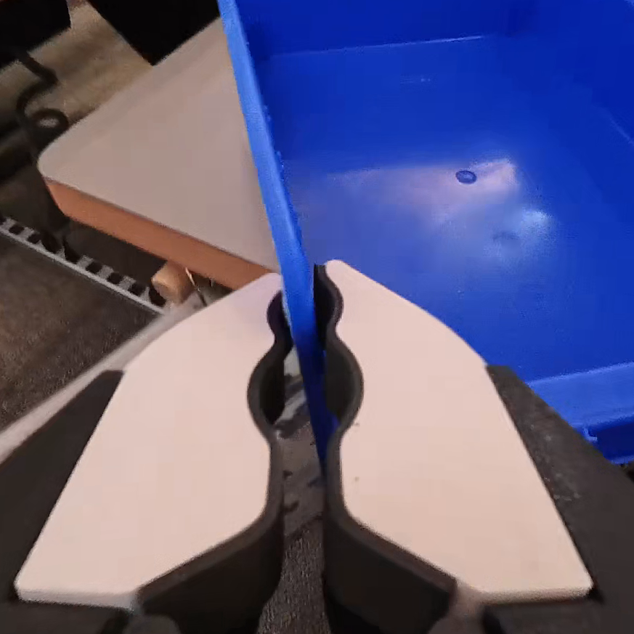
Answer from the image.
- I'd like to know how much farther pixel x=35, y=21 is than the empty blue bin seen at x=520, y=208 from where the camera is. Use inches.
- 9.7 inches
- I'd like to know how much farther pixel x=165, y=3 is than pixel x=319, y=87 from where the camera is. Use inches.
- 32.2 inches
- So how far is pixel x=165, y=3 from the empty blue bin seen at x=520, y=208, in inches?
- 43.8 inches
